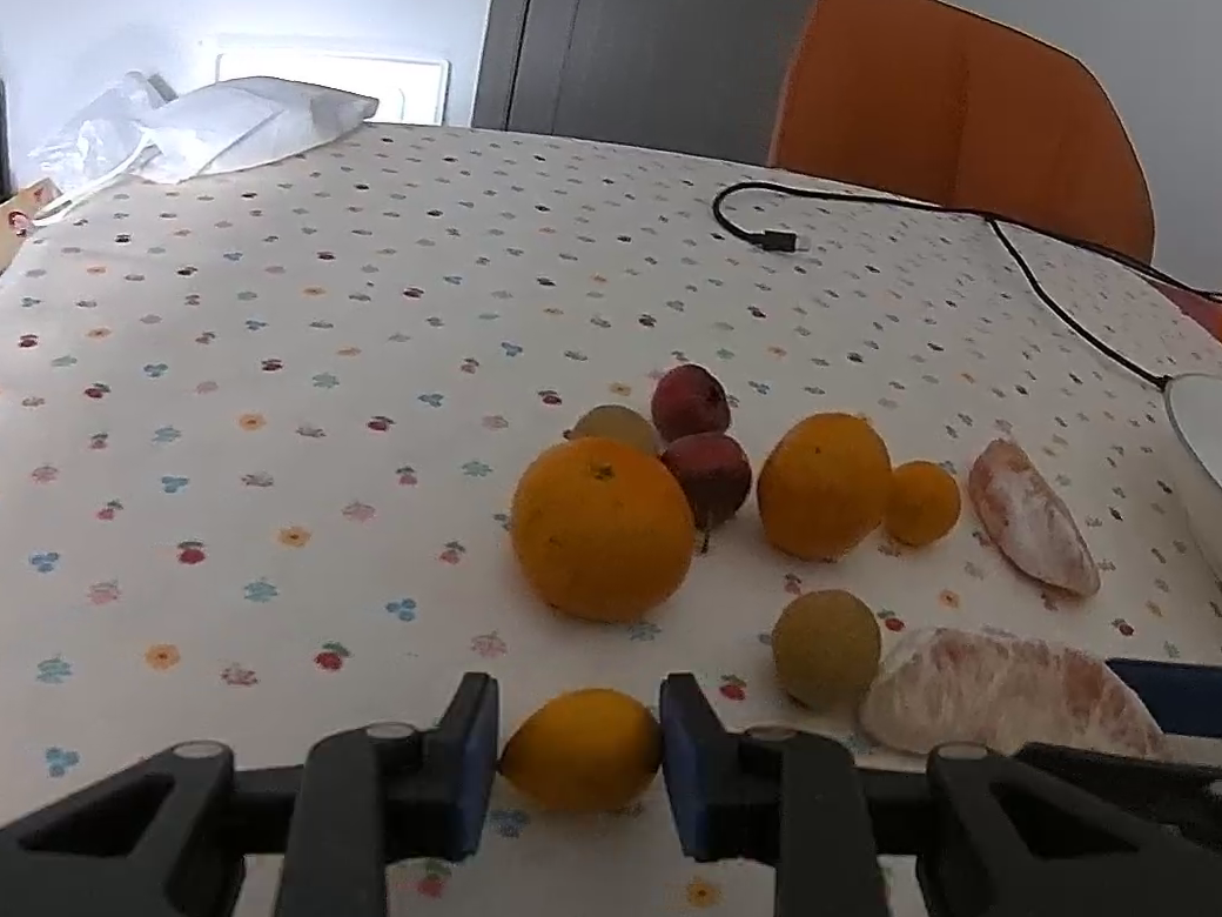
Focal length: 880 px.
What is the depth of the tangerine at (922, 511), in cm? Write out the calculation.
Physical span ≈ 2.6 cm
Opposite edges: (917, 548), (930, 461)
Apparent span = sqrt((930 - 917)^2 + (548 - 461)^2) = 88 px
Distance from the camera = focal length * physical span / apparent span = 880 * 2.6 / 88 = 26.0 cm
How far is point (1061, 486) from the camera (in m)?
0.30
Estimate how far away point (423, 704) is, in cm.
17.4
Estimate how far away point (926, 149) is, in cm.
77.4
